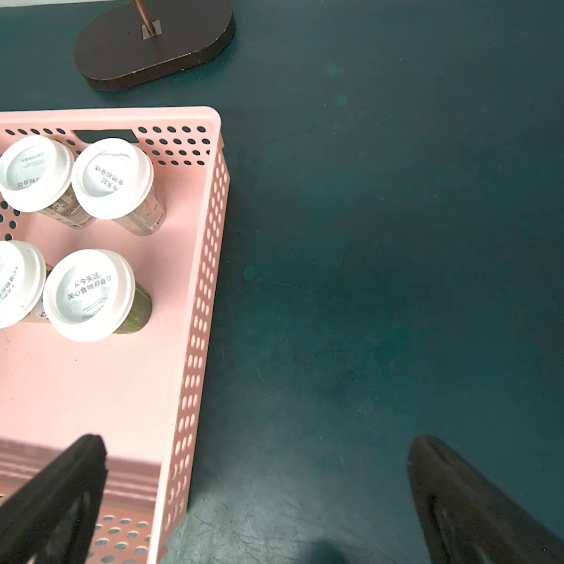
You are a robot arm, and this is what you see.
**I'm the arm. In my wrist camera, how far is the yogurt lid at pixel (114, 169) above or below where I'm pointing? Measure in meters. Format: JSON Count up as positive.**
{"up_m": 0.039}

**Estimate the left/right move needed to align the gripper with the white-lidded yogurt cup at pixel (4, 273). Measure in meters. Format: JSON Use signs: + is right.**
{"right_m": -0.220}

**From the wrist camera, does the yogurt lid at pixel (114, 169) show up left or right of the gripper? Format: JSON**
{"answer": "left"}

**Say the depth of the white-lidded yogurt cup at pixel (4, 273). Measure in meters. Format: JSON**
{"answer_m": 0.279}

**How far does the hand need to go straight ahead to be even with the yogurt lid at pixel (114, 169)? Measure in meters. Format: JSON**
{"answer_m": 0.240}

